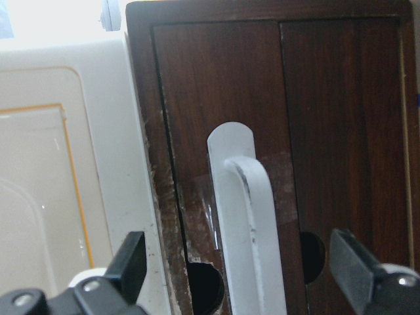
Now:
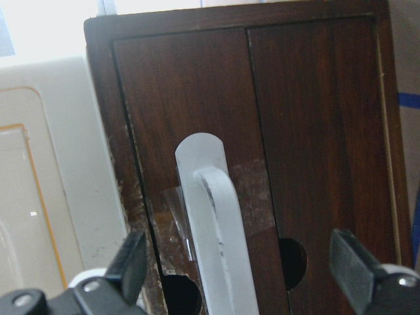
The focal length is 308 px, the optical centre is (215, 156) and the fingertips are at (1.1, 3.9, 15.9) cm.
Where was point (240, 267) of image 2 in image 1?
[270, 255]
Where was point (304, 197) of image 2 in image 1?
[326, 192]
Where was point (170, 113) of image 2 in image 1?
[204, 101]
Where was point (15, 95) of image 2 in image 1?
[55, 74]
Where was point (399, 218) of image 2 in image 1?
[414, 218]
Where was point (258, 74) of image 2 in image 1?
[288, 68]
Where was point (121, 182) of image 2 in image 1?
[153, 167]
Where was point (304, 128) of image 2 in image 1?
[328, 123]
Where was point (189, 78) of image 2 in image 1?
[224, 68]
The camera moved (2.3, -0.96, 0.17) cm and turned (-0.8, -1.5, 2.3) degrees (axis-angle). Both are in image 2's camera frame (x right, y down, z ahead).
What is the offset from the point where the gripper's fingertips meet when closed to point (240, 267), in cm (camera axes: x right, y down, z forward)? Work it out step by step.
Same point in image 1: (270, 255)
Lens distortion: small
With the camera's turn undone = (270, 255) rotated by (0.8, 1.5, -2.3) degrees = (282, 248)
Parallax in x = 282 - 240 = 42 px
Pixels from centre = 282 - 215 = 67 px
Depth = (focal length · move right - pixels from centre · move ahead) / parallax = (308 · 2.3 - 67 · 0.17) / 42 = (708.4 - 11.39) / 42 = 697.01 / 42 = 16.6 cm
Right of the camera = (x - centre x) · depth / focal length = (240 - 215) · 16.6 / 308 = 1.3 cm
Down from the camera = (y - centre y) · depth / focal length = (267 - 156) · 16.6 / 308 = 6.0 cm
Offset = (right, down, depth) - fingertips = (1.3, 6.0, 16.6) - (1.1, 3.9, 15.9) = (0.2, 2.1, 0.7) cm
Is that point where the fingertips would close? no
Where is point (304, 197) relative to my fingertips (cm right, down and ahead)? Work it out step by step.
Same point in image 1: (326, 192)
Lens distortion: small
With the camera's turn undone = (326, 192) rotated by (0.8, 1.5, -2.3) degrees = (336, 183)
Parallax in x = 336 - 304 = 32 px
Pixels from centre = 336 - 215 = 121 px
Depth = (focal length · move right - pixels from centre · move ahead) / parallax = (308 · 2.3 - 121 · 0.17) / 32 = (708.4 - 20.57) / 32 = 687.83 / 32 = 21.5 cm
Right of the camera = (x - centre x) · depth / focal length = (304 - 215) · 21.5 / 308 = 6.2 cm
Down from the camera = (y - centre y) · depth / focal length = (197 - 156) · 21.5 / 308 = 2.9 cm
Offset = (right, down, depth) - fingertips = (6.2, 2.9, 21.5) - (1.1, 3.9, 15.9) = (5.1, -1.0, 5.6) cm
Is that point where the fingertips would close? no
